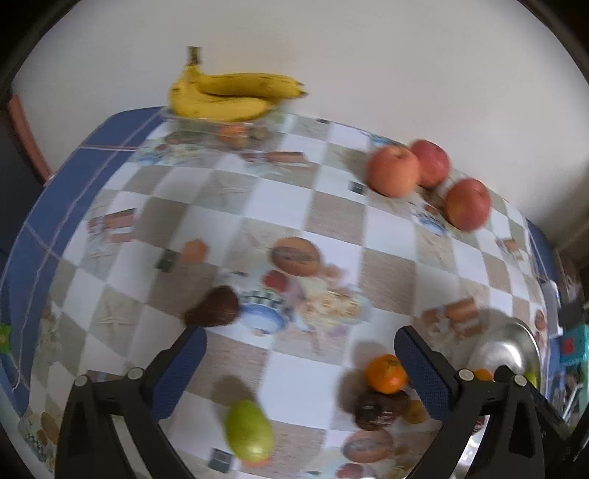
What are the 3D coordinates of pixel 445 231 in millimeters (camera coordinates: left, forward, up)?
(-202, 263, 38)

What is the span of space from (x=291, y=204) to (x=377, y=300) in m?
0.138

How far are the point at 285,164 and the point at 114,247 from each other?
242 mm

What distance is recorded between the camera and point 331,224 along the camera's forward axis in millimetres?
241

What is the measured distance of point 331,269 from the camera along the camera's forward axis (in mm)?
220

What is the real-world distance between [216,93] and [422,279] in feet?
1.233

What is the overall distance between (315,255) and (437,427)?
0.768ft

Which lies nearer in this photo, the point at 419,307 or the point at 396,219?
the point at 419,307

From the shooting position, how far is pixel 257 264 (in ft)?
0.705

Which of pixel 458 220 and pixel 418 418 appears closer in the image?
pixel 418 418

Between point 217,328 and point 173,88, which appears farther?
point 173,88

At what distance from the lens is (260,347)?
18.3 centimetres

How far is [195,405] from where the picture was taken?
0.151m

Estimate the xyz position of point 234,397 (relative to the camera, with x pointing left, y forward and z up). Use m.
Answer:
(0.054, 0.160, -0.117)

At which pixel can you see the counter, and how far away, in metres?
(275, 199), 0.249 metres

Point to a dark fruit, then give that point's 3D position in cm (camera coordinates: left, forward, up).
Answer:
(379,410), at (-6.2, 13.7, -11.5)

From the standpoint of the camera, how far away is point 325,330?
0.641 ft

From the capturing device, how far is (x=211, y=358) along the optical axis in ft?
0.566

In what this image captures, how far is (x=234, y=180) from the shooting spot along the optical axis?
25.7cm
